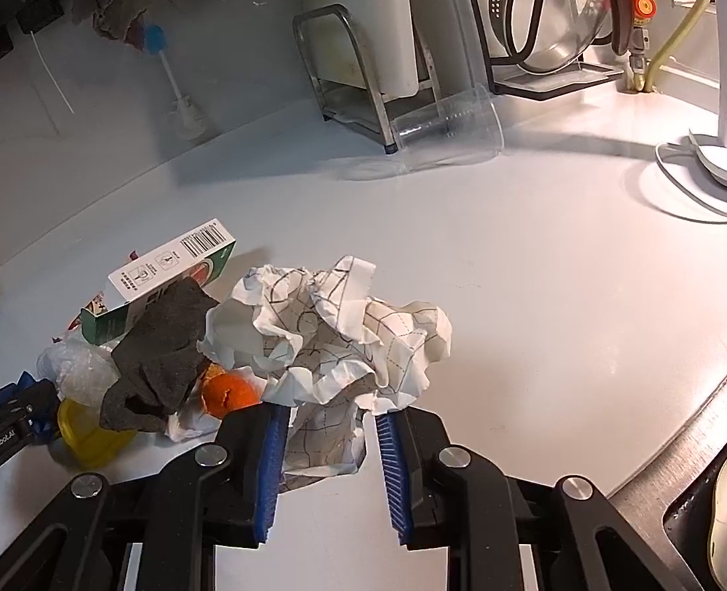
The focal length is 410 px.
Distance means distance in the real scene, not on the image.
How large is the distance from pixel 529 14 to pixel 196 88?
0.44m

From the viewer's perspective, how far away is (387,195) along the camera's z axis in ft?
1.16

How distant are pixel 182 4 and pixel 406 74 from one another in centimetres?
34.8

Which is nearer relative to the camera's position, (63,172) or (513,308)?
(513,308)

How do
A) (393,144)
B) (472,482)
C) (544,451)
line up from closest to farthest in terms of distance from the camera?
1. (472,482)
2. (544,451)
3. (393,144)

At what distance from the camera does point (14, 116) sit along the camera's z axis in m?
0.39

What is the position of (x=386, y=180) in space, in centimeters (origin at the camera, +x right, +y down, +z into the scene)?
(2.2, -10.8, 37.5)

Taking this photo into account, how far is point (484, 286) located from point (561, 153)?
197 mm

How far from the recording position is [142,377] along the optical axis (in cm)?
20.0

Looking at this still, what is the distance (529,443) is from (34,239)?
70.6 centimetres

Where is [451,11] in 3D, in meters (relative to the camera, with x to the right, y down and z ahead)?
(0.093, -0.279, 0.326)

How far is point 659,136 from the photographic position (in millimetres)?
323

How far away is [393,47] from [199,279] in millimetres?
259

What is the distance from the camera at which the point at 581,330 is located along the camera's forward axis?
197 mm

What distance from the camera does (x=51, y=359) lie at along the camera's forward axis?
0.722ft

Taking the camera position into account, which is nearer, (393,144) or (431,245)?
(431,245)

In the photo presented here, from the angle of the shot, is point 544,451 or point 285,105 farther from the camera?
point 285,105

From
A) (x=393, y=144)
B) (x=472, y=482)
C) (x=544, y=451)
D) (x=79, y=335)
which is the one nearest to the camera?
(x=472, y=482)

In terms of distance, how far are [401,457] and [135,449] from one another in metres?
0.20

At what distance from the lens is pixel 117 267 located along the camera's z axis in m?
0.40

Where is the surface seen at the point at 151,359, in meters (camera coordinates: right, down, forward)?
(-0.122, 0.038, 0.211)

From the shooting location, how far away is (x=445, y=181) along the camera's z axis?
0.35 m

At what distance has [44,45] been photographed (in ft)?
1.15
